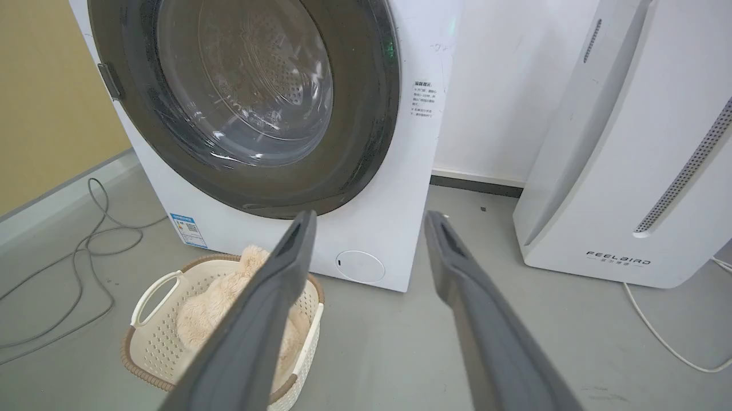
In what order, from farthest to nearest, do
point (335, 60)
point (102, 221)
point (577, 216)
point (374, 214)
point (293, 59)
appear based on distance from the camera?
point (102, 221) → point (577, 216) → point (374, 214) → point (293, 59) → point (335, 60)

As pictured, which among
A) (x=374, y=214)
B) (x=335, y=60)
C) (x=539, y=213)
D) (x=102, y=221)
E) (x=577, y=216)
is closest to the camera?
(x=335, y=60)

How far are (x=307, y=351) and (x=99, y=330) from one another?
529mm

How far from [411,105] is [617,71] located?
1.249 feet

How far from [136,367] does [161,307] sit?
11.6 cm

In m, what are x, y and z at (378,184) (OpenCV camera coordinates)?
(0.023, -0.030, 0.480)

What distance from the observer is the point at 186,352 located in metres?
0.50

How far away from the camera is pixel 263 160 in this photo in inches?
20.64

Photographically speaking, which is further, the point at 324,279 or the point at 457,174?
the point at 457,174

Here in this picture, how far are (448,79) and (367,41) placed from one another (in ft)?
0.37

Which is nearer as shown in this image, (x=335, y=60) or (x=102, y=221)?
(x=335, y=60)

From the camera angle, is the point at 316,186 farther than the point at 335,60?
Yes

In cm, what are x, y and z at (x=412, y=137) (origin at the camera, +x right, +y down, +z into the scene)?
(7.0, -9.5, 41.4)

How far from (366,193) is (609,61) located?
47.8 centimetres

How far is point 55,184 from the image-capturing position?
0.88m

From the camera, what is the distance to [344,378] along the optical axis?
1.727ft

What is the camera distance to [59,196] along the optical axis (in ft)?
2.96

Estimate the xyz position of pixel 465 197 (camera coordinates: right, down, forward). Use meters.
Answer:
(0.354, -0.016, 0.991)

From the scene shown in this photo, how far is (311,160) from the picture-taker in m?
0.46

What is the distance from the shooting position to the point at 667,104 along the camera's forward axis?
1.398 feet

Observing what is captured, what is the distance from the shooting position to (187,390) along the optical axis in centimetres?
5.1

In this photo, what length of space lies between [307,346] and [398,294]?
309mm

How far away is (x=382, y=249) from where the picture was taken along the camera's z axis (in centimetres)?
57.4
